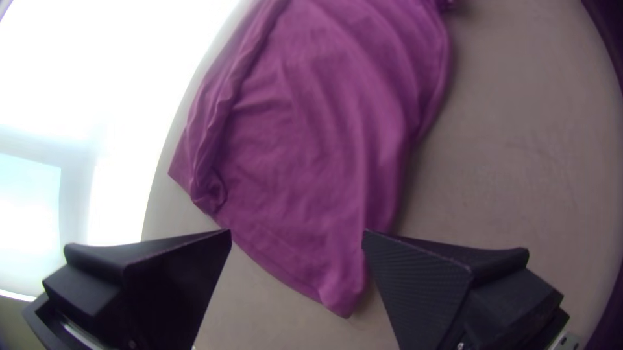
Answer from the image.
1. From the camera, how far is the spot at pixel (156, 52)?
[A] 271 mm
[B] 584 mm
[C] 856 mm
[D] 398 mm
D
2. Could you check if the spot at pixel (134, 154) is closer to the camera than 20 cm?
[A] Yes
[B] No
B
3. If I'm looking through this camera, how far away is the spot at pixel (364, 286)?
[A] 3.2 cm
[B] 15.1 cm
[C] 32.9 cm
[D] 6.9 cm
B
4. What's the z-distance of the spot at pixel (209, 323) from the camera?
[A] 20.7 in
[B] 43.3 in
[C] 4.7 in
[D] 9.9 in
D
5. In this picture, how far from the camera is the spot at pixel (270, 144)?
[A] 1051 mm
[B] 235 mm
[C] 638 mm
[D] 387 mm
B
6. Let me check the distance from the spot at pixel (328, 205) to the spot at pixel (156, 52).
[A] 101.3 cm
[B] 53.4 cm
B
